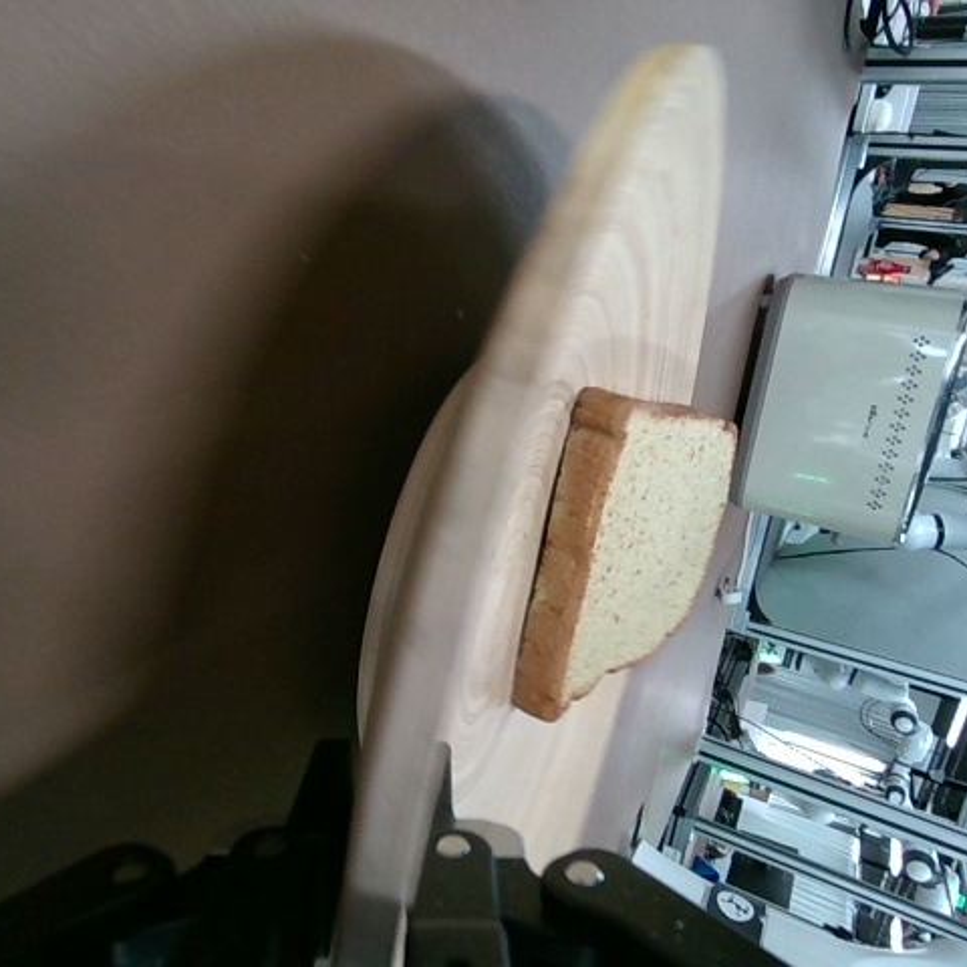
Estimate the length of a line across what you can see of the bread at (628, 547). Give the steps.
Physical span ≈ 8.5 cm
Endpoints: (599, 678), (661, 405)
Apparent span = √((661 - 599)² + (678 - 405)²) = 280 px
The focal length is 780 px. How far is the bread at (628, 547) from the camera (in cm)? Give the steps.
Depth = focal length × physical span / apparent span = 780 × 8.5 / 280 = 23.7 cm
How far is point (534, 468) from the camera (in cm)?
20.0
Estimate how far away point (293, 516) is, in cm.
16.7
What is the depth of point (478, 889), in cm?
10.7
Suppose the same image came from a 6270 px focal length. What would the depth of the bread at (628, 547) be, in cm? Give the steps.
Depth = focal length × physical span / apparent span = 6270 × 8.5 / 280 = 190.3 cm
